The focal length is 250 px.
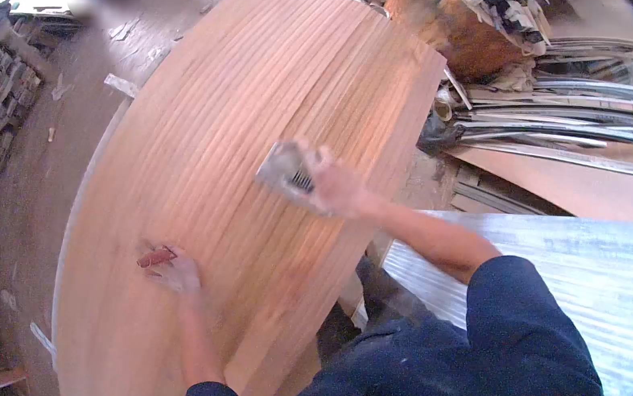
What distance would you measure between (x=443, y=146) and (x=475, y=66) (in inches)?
23.19

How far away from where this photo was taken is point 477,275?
10.40 inches

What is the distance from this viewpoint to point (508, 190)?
1.179m

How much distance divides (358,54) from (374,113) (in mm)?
190

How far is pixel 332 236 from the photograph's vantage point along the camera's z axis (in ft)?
1.861

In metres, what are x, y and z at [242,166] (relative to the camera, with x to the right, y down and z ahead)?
(-0.169, -0.072, 0.546)

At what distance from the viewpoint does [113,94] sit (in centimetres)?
109.4

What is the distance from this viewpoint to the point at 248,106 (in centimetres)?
55.8

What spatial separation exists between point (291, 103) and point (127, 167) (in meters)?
0.446

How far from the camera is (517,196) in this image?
44.57 inches

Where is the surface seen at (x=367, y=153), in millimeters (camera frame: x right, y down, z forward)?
(128, -111, 602)

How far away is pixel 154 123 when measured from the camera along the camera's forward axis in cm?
50.2

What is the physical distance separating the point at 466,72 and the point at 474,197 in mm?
793

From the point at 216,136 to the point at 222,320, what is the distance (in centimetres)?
44.0

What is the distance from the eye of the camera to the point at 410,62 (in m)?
0.661

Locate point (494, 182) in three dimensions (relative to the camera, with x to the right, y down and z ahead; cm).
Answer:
(112.2, -10.2, 126.4)

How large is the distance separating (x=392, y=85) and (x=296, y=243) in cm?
50.7

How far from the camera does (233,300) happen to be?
0.520 metres
